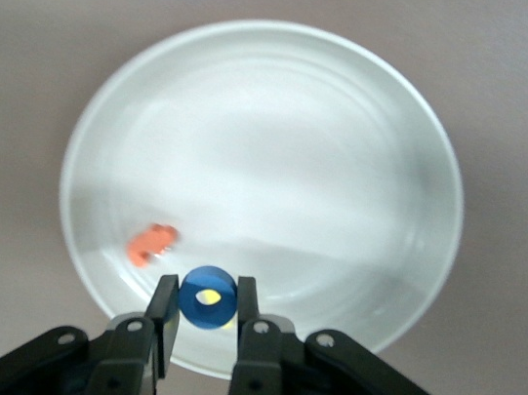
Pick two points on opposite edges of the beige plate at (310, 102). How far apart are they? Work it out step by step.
Actual size ≈ 19.3 cm
Edges: (67, 151), (462, 205)
Size in pixels = √((462 - 67)² + (205 - 151)²) = 399 px
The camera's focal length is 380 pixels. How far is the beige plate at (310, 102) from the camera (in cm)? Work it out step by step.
Depth = focal length · actual size / size in pixels = 380 · 19.3 / 399 = 18.4 cm
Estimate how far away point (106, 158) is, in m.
0.20
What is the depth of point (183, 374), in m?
0.26
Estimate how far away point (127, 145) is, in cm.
19.7
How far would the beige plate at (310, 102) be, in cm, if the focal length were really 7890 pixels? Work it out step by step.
Depth = focal length · actual size / size in pixels = 7890 · 19.3 / 399 = 381.6 cm
